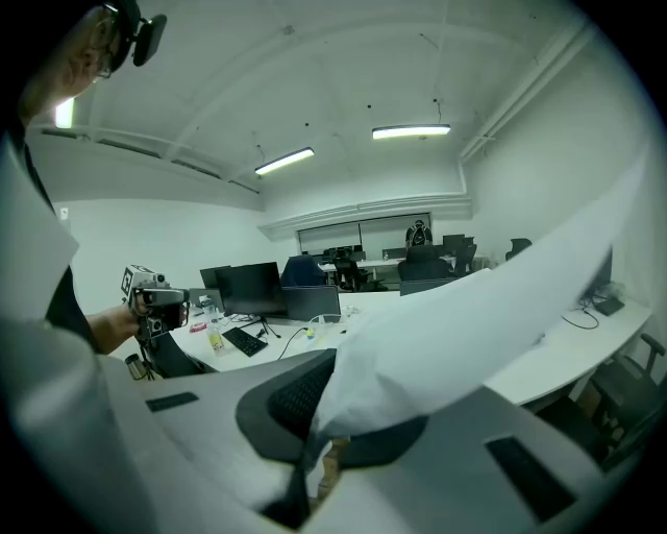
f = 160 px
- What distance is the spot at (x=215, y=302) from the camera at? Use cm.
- 140.2 cm.
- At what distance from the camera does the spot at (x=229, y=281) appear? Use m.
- 1.038 m.
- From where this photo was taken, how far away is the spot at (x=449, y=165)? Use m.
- 2.673 m.
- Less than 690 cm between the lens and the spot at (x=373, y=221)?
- Yes.
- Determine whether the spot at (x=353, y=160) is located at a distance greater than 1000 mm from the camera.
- Yes.
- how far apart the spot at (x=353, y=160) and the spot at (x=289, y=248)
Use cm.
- 290.8 cm.
